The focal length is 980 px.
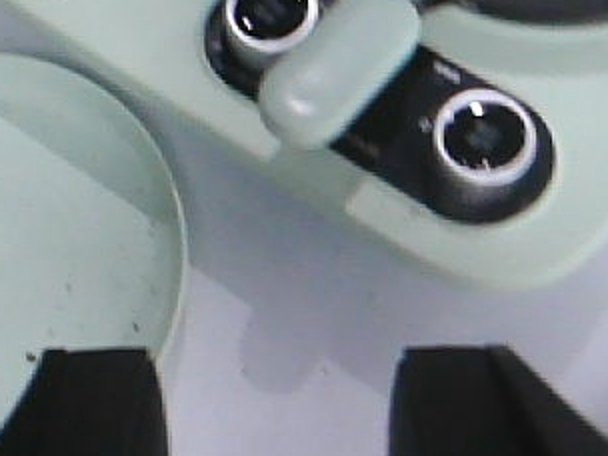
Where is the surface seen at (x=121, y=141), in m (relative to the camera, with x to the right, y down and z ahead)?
(-0.074, -0.035, 0.394)

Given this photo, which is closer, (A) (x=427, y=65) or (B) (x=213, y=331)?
(A) (x=427, y=65)

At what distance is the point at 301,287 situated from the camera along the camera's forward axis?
389mm

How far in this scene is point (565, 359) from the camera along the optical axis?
0.381m

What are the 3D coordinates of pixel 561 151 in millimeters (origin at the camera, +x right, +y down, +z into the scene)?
(86, -26, 336)

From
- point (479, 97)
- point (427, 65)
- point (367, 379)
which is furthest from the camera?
point (367, 379)

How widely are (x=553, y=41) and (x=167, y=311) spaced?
17.2 centimetres

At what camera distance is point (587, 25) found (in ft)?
1.111

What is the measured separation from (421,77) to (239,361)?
12.9 cm

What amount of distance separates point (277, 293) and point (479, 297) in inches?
3.07

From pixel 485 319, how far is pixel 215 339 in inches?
4.09

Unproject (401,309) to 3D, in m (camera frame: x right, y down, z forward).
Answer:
(0.037, 0.031, 0.387)

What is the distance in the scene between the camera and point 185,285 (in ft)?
1.191

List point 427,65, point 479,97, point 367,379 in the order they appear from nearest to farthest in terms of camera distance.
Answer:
point 479,97
point 427,65
point 367,379

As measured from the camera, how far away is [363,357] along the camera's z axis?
1.254 ft

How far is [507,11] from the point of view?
0.341 meters

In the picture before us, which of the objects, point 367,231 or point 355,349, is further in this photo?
point 355,349

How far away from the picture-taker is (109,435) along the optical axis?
0.097 m

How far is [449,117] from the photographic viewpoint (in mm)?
320

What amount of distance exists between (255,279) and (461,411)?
0.290 m

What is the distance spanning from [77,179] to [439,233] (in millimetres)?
154

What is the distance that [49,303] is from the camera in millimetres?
384
